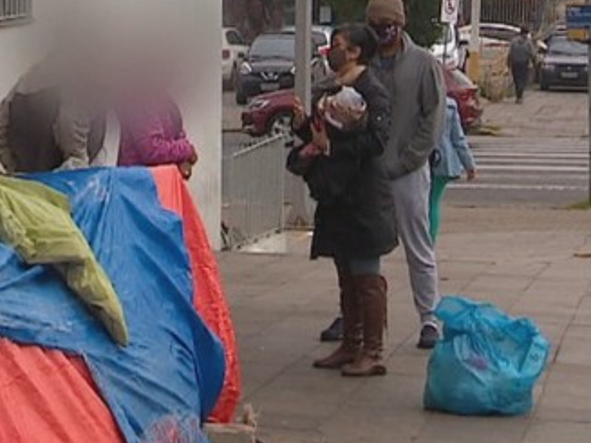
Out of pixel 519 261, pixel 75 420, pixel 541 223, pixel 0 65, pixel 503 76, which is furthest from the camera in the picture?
pixel 503 76

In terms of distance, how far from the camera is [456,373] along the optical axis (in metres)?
8.65

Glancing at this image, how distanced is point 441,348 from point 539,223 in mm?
13665

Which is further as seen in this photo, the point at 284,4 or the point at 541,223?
the point at 284,4

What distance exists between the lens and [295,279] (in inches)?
544

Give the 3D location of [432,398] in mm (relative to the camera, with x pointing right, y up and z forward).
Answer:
(647, -843, 8762)

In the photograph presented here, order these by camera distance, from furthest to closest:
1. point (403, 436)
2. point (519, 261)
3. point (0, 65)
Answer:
point (519, 261) → point (0, 65) → point (403, 436)

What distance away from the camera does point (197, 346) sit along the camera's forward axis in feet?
25.4

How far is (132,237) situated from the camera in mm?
7635

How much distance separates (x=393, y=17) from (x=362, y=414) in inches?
88.4

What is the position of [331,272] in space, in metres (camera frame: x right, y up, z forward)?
(0.28, -0.40, 14.28)

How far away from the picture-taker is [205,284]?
26.7 ft

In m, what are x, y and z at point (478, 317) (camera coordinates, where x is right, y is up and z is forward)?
(0.85, -0.45, 8.69)

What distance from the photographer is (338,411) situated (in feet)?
28.7

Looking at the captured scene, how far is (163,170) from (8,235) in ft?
6.10

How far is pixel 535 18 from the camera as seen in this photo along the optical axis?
7116 centimetres

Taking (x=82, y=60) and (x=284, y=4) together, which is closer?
(x=82, y=60)

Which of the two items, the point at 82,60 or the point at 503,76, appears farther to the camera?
the point at 503,76

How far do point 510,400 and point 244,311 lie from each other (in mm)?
3500

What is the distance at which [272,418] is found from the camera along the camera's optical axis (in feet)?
27.9

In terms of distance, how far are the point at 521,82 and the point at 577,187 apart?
62.4 feet

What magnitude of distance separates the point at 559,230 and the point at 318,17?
95.3ft

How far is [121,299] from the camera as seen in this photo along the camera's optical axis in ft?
23.9
